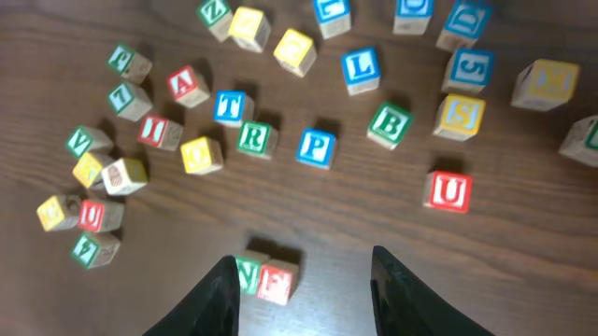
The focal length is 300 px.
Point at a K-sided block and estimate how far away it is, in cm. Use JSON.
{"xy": [127, 62], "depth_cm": 33.8}
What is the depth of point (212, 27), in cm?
32.0
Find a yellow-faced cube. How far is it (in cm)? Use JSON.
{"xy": [295, 55], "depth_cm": 29.4}
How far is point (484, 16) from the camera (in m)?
0.26
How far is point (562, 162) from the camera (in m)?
0.26
